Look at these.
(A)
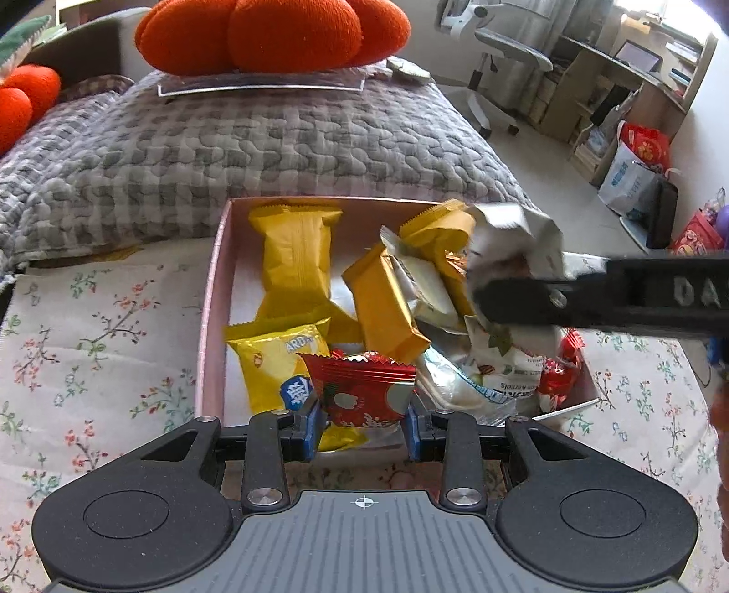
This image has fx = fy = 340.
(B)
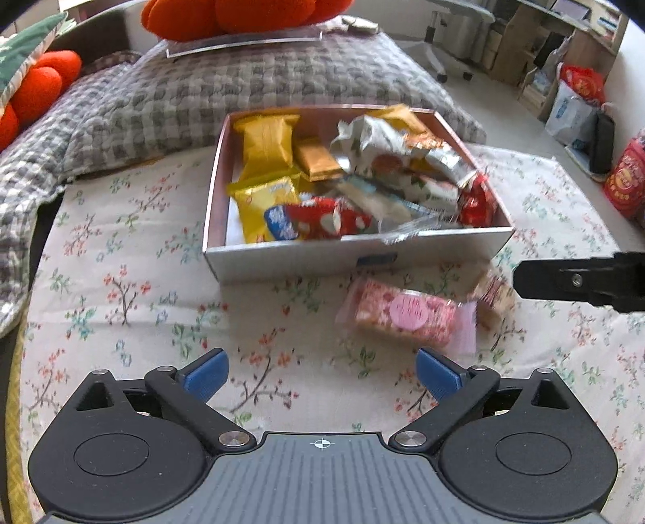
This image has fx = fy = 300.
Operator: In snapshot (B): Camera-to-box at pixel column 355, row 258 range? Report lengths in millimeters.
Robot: 223 millimeters
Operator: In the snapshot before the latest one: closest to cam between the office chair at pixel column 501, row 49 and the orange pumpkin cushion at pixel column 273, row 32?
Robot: the orange pumpkin cushion
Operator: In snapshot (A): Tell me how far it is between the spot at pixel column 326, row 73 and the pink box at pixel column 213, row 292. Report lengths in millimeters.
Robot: 292 millimeters
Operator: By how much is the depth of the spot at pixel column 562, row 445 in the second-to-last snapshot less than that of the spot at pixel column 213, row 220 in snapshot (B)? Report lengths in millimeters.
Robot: 147 millimeters
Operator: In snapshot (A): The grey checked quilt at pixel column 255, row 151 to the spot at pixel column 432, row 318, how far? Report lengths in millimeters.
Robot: 203 millimeters
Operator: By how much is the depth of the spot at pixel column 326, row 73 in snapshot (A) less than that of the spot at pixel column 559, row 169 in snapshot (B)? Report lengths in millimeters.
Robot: 69 millimeters
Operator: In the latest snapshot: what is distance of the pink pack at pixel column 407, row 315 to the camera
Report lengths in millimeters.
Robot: 200 millimeters
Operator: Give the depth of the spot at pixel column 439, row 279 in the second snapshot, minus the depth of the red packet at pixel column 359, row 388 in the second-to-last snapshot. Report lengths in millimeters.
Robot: 122 millimeters
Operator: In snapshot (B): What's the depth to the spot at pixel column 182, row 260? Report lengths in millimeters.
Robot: 242 millimeters
